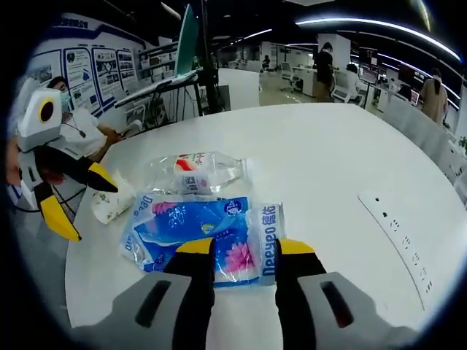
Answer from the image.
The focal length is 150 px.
Question: How far should the jaws open to grab the bottle, in inches?
Answer: 2.3

Question: Can you tell how far the bottle is from the camera, in inches?
Answer: 8.1

